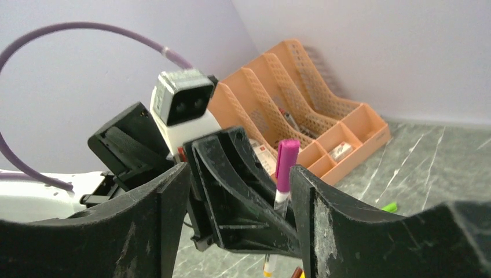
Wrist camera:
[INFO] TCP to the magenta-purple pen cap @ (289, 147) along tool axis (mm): 22
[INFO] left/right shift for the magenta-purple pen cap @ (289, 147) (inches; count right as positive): 1.3
